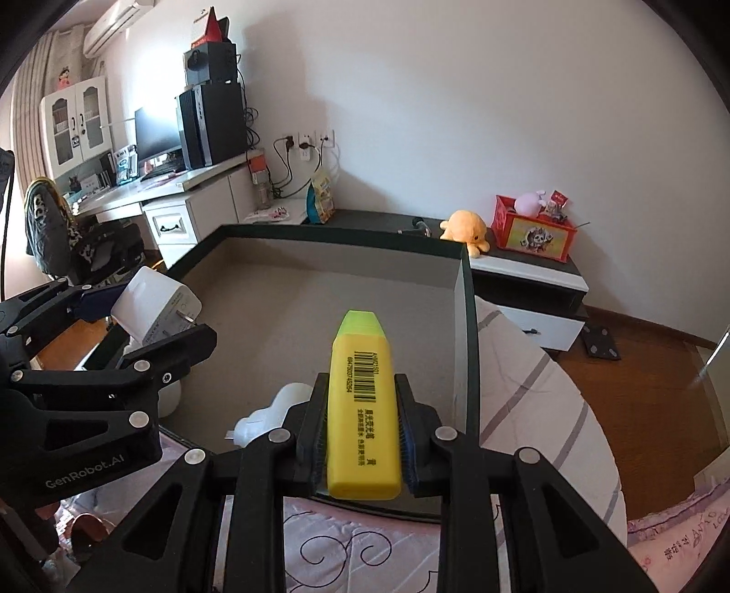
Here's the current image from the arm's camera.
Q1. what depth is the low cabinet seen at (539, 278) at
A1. 852 millimeters.

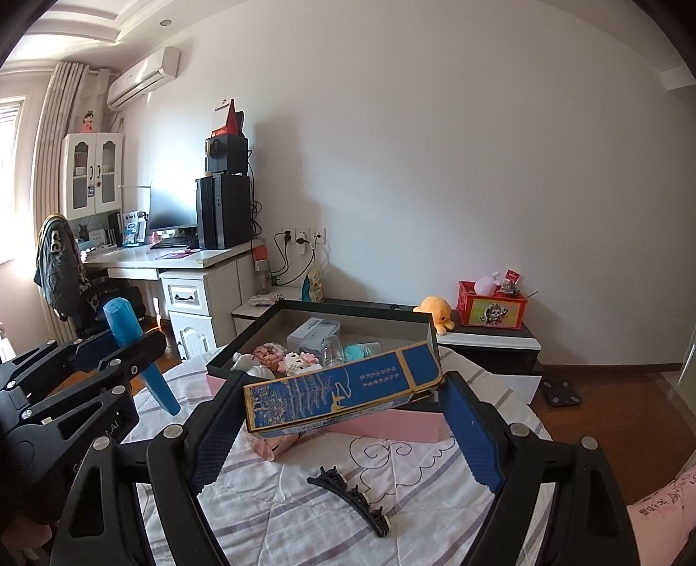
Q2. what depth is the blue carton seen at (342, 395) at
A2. 92 millimeters.

